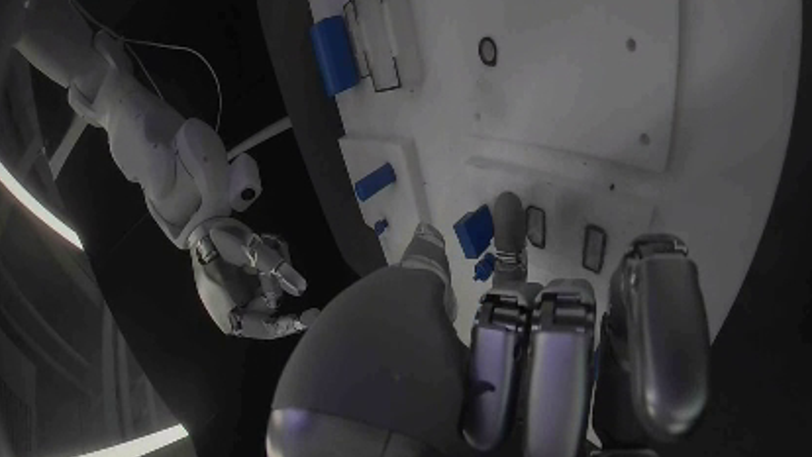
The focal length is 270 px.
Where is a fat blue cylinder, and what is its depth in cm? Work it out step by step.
Position in the image: (334, 50)
Opposite edges: (324, 18), (345, 89)
Size in pixels = √((345 - 324)² + (89 - 18)²) = 74 px
Actual size ≈ 6.1 cm
Distance = focal length × actual size / size in pixels = 270 × 6.1 / 74 = 22.3 cm
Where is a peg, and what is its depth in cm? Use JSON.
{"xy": [471, 232], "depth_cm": 17.0}
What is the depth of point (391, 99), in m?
0.218
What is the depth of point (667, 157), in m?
0.091
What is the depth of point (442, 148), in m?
0.200
